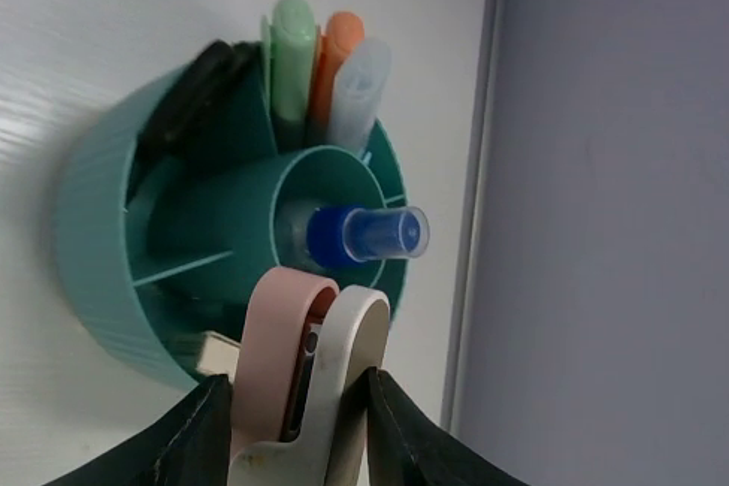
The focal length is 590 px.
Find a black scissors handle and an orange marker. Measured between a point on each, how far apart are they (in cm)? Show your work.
Black scissors handle: pixel (190, 103), depth ≈ 20.0 cm
Orange marker: pixel (342, 48), depth ≈ 20.7 cm
Gap across the image ≈ 5.6 cm
Depth gap = 20.7 - 20.0 = 0.7 cm
Total distance = √(gap across the image² + depth gap²) = √(5.6² + 0.7²) = 5.6 cm
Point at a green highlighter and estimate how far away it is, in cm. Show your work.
Location: (290, 57)
Edge pixels: (270, 63), (313, 66)
Size in pixels = √((313 - 270)² + (66 - 63)²) = 43 px
Physical size ≈ 1.5 cm
Depth = focal length × physical size / size in pixels = 590 × 1.5 / 43 = 20.6 cm
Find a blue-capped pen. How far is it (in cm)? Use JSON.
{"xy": [371, 235], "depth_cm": 19.9}
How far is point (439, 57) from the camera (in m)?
0.453
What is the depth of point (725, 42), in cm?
41.9
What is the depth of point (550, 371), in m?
0.484
